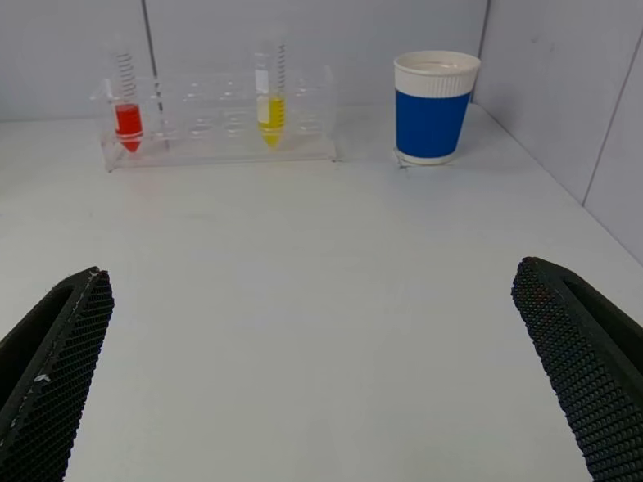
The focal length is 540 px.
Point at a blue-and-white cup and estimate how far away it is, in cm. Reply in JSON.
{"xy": [436, 117], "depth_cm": 48.9}
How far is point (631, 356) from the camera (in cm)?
9.4
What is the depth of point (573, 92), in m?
0.46
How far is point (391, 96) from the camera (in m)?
0.68
